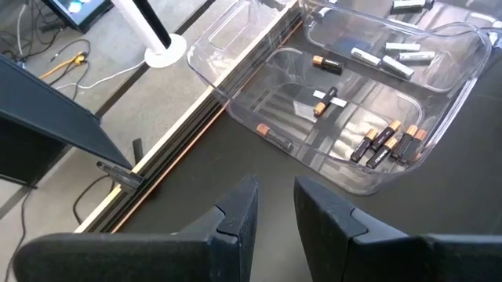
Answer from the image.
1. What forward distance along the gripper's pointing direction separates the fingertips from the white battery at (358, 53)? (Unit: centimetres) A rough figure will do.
approx. 28 centimetres
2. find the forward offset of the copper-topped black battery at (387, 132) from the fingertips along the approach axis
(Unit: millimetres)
approx. 184 millimetres
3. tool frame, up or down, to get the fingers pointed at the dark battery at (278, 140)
down
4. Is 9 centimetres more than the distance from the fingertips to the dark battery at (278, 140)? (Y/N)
N
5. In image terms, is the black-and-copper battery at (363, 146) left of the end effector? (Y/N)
N
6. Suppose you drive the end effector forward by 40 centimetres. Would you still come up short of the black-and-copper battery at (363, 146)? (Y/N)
N
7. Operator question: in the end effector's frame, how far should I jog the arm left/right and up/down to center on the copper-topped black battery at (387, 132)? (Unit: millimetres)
145 millimetres right, 33 millimetres down
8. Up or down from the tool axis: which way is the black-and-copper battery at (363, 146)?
down
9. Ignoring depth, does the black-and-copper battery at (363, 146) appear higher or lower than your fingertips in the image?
higher
